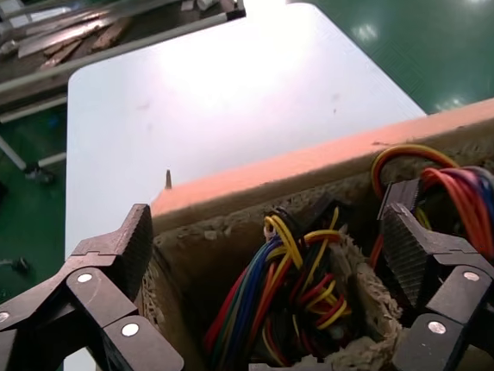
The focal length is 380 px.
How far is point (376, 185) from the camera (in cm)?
19.3
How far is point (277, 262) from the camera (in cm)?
16.6
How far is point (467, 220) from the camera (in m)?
0.14
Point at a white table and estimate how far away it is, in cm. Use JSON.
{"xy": [131, 122], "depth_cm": 69.9}
